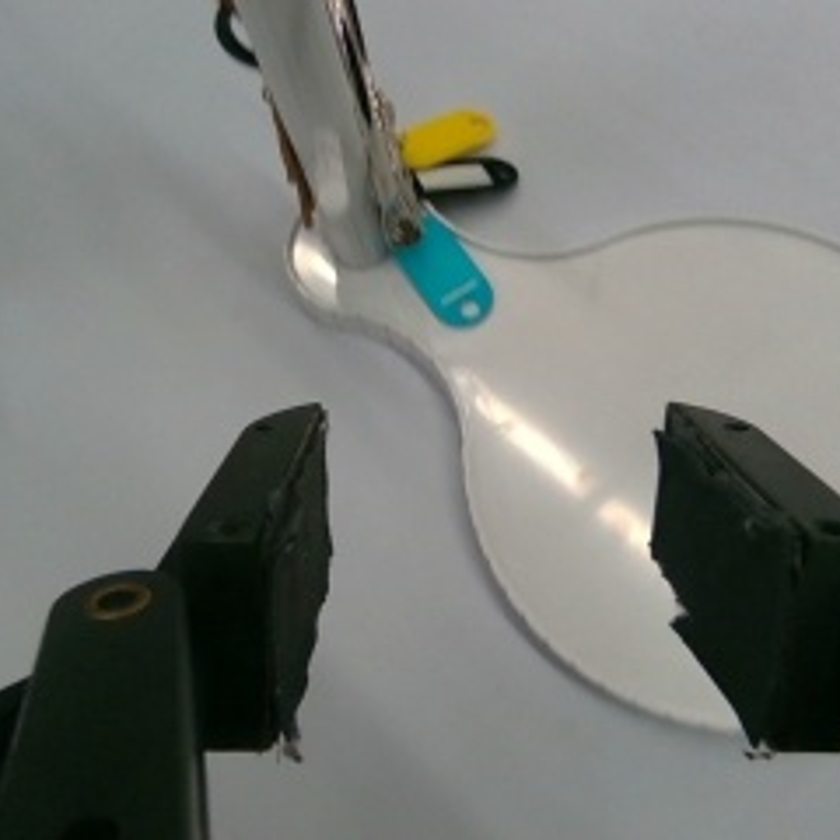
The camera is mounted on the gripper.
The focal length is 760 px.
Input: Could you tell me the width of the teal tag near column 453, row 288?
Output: About 2.3cm
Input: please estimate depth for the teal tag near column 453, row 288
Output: About 27.0cm
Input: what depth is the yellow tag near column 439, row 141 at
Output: About 29.0cm
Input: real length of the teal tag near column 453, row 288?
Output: About 3.8cm
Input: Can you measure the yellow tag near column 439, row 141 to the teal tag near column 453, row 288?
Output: About 6.3cm
